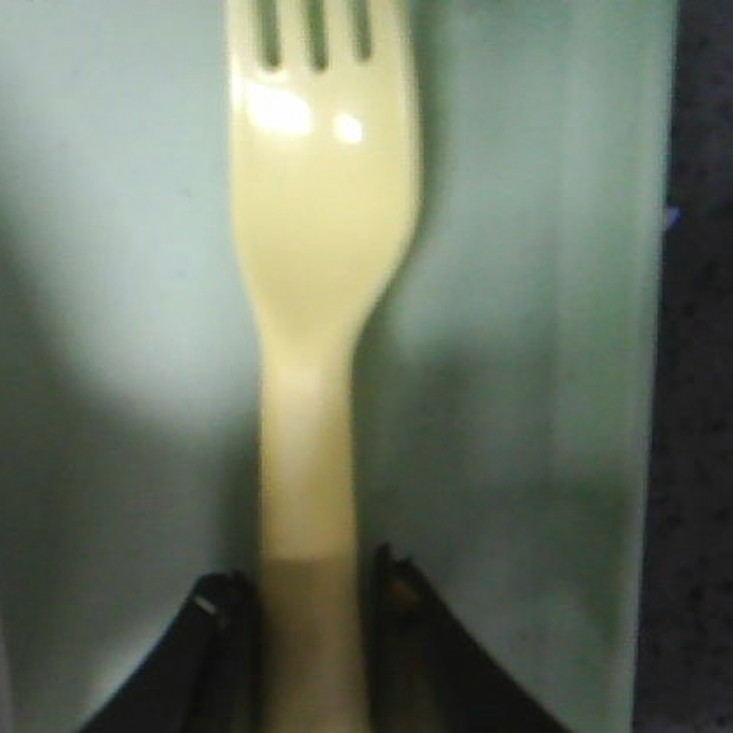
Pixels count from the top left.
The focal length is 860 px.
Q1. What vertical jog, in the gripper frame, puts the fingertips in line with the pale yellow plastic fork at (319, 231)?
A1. 5 centimeters up

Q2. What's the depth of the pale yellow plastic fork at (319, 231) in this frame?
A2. 10 centimeters

